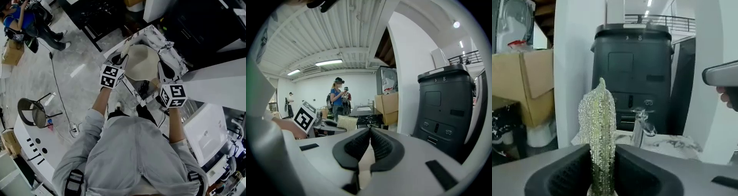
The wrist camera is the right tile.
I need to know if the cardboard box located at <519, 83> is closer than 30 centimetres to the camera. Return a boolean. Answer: False
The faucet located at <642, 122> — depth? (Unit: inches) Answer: That's 15.6 inches.
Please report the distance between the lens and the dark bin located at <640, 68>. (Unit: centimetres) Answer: Looks like 74.1 centimetres.
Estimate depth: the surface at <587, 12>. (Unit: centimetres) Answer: Around 92.5 centimetres.
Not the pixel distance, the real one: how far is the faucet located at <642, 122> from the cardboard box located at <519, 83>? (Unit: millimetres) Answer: Straight line: 651 millimetres.
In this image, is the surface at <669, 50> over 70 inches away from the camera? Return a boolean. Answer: False
